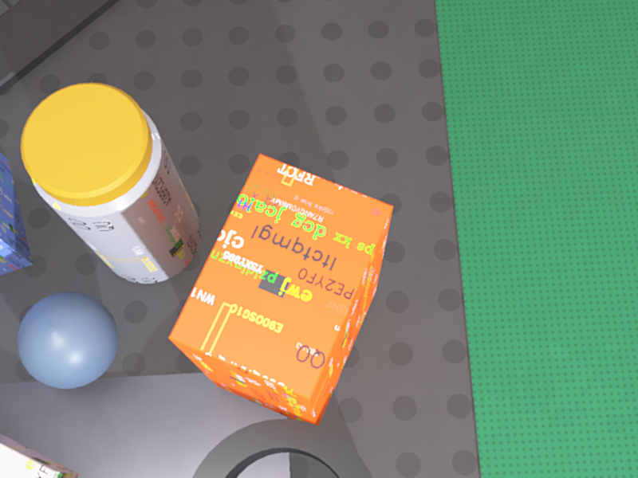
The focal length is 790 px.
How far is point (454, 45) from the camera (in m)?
1.518
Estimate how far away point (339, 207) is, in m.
0.357
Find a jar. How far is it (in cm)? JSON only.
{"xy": [112, 180], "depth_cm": 37.0}
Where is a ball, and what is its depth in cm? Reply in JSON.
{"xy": [68, 340], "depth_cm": 44.1}
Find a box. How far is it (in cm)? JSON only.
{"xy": [285, 289], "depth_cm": 34.6}
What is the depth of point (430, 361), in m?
0.492
